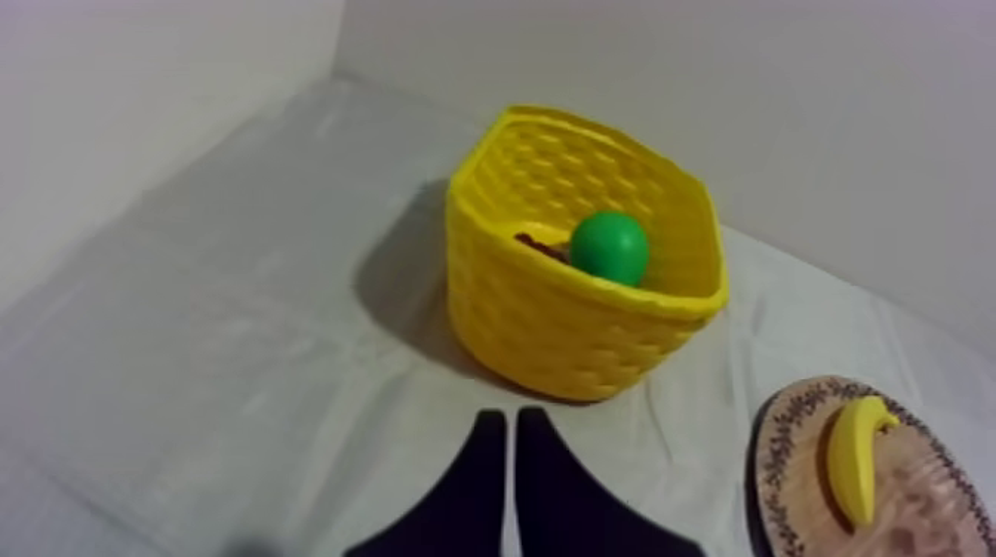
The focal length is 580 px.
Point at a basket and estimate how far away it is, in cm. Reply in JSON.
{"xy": [578, 289], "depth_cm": 31.1}
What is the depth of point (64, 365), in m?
0.29
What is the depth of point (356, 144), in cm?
59.1
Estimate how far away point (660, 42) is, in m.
0.61
